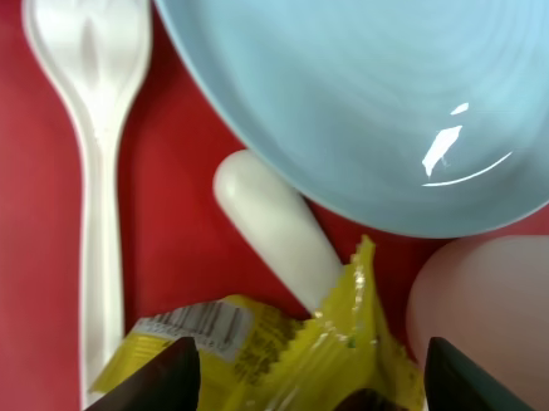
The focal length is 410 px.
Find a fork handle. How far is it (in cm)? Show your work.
Position in the image: (102, 268)
Opposite edges: (101, 152), (101, 368)
Apparent size = 368 - 152 = 216 px
Actual size ≈ 6.0 cm
Depth = focal length × actual size / apparent size = 410 × 6.0 / 216 = 11.4 cm
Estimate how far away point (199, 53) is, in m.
0.107
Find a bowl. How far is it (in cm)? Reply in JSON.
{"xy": [425, 99], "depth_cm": 14.6}
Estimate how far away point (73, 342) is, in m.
0.116
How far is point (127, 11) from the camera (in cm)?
9.8
